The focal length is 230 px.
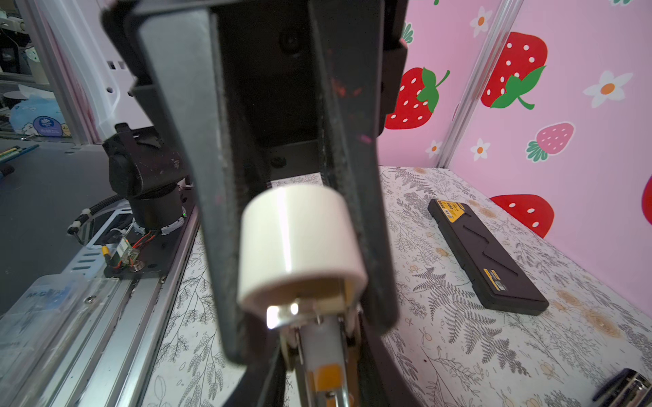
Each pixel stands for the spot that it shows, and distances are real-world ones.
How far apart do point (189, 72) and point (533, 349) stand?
17.28 inches

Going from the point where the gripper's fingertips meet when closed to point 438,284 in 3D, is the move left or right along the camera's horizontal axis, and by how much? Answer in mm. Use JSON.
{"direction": "right", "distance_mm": 184}

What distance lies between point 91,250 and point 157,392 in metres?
0.218

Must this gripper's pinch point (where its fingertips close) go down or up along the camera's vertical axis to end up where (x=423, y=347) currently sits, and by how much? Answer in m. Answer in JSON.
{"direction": "down", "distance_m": 0.119}

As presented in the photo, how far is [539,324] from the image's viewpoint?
325 millimetres

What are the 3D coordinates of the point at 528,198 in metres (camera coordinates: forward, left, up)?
(0.570, -0.517, -0.001)

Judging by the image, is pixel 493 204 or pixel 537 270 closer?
pixel 537 270

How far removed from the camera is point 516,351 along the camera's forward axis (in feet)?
0.943

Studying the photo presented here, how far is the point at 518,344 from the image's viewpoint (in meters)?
0.295

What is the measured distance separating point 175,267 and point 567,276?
65.9cm

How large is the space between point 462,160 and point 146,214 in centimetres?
84.1

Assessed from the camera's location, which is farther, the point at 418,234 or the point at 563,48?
the point at 563,48

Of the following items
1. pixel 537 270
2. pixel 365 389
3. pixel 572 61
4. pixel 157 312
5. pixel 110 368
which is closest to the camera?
pixel 365 389

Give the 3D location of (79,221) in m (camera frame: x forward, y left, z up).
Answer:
(0.333, 0.354, -0.032)

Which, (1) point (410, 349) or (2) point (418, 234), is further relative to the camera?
(2) point (418, 234)

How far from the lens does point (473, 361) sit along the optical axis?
0.884 ft

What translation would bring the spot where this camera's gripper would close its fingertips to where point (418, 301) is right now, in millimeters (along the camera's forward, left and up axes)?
(231, -138, -88)

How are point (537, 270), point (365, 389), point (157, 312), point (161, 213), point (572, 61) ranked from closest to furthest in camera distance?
point (365, 389), point (157, 312), point (161, 213), point (537, 270), point (572, 61)

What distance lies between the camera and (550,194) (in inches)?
20.76

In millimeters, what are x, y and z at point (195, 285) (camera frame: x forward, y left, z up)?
(297, 165, -106)

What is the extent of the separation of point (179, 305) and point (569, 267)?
669mm

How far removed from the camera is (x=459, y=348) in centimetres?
27.9

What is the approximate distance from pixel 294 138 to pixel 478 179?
772 millimetres

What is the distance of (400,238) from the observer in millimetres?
434

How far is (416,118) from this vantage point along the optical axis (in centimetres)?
72.1

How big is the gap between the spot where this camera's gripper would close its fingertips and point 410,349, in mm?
237

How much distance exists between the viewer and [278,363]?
7.1 centimetres
